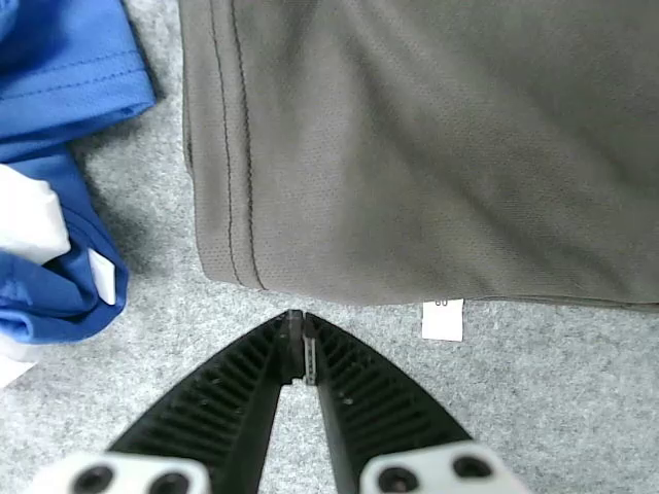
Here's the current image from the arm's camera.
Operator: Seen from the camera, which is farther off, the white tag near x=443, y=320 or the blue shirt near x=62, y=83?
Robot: white tag
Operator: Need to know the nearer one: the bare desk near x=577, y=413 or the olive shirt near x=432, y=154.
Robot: olive shirt
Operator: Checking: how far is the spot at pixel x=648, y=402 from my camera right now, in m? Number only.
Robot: 0.193
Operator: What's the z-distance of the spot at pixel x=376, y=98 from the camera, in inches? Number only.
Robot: 6.2
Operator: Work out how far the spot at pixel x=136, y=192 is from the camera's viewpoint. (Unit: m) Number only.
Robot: 0.168
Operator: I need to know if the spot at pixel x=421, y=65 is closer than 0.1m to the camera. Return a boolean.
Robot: false
